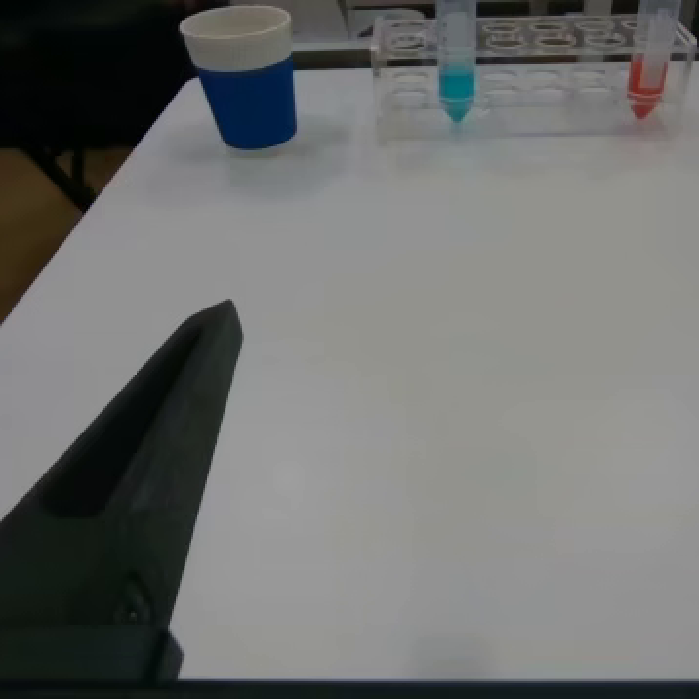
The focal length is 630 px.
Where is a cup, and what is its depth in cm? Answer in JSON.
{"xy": [239, 38], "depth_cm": 41.8}
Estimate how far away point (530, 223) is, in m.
0.410
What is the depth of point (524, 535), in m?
0.248
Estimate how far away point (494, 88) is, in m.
0.502
